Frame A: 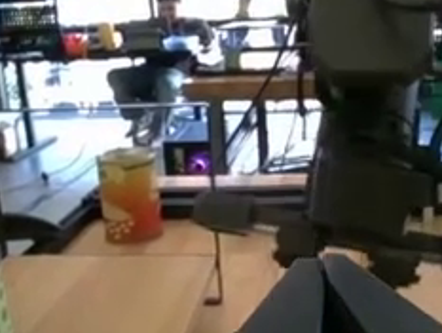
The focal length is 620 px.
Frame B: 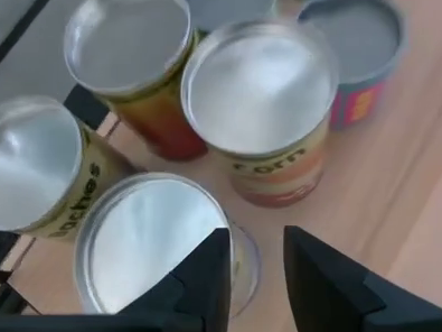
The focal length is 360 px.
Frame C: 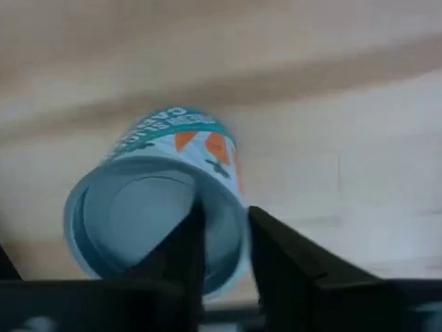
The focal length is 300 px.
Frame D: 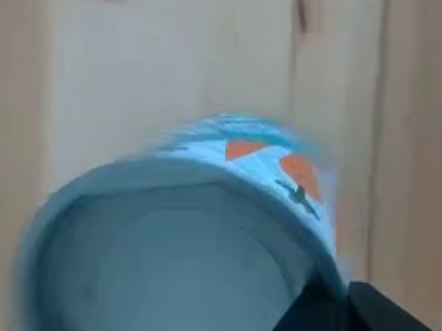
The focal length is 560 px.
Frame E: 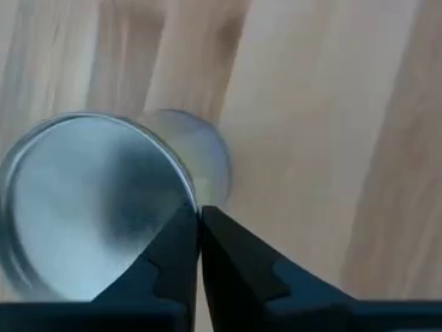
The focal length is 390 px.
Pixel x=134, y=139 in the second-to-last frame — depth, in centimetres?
15.7cm
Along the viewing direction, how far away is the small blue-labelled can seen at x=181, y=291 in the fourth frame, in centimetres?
11.1cm
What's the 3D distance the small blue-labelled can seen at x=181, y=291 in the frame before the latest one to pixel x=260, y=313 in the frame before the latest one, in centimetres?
1.6cm
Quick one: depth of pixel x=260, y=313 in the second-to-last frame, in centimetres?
10.9cm
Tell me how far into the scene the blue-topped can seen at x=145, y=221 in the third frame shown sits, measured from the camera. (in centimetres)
10.6cm
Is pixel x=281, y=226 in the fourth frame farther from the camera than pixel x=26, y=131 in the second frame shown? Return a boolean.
False
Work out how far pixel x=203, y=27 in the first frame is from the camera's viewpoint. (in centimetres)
357.5cm
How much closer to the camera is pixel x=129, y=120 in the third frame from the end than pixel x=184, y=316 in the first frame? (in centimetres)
30.3cm
